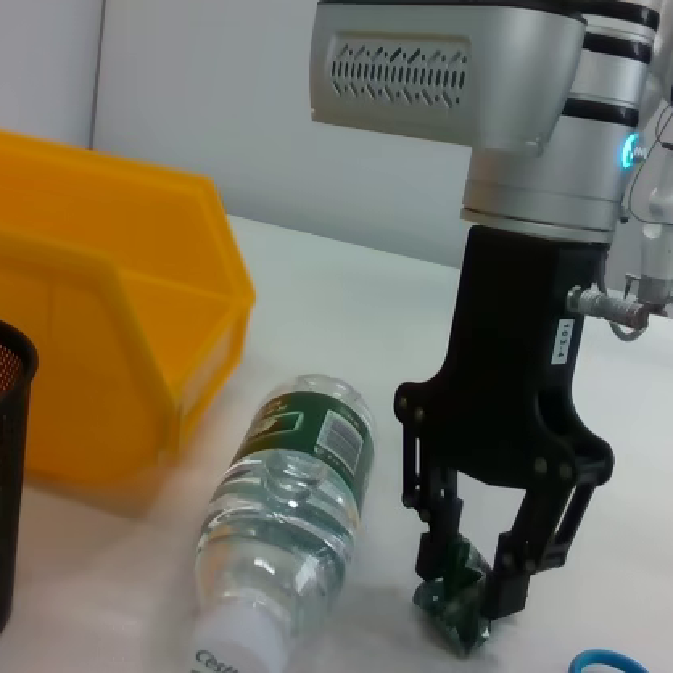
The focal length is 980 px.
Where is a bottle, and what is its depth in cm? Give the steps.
Position in the image: (277, 519)
Edges: (208, 510), (353, 549)
Size in pixels = sqrt((353 - 208)^2 + (549 - 510)^2) = 150 px
True size: about 5.7 cm
Distance = focal length * true size / size in pixels = 980 * 5.7 / 150 = 37.2 cm
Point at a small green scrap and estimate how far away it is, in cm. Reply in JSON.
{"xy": [453, 612], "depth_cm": 38.9}
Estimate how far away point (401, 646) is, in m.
0.389
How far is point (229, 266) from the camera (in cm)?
52.5
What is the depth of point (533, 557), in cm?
35.5
